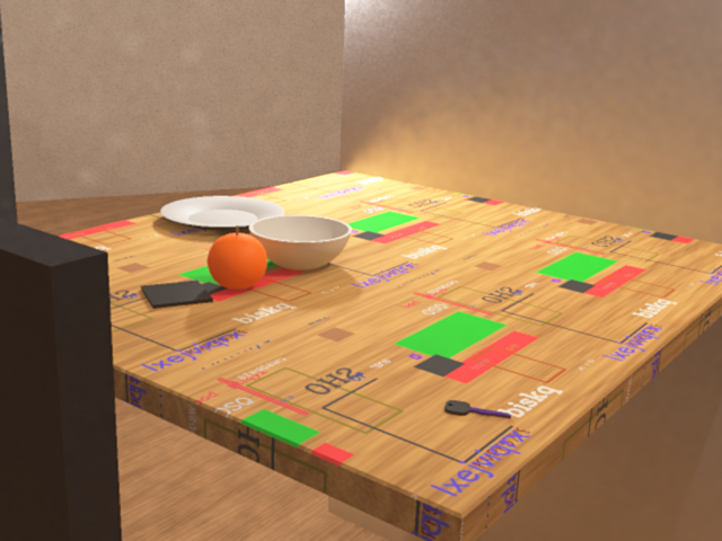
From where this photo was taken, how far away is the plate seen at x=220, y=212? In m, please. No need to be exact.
Around 1.20 m
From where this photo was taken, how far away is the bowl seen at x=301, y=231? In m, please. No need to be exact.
Around 1.05 m
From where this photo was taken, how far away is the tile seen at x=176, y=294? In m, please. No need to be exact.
Around 0.89 m
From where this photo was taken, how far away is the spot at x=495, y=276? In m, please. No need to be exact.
Around 1.00 m
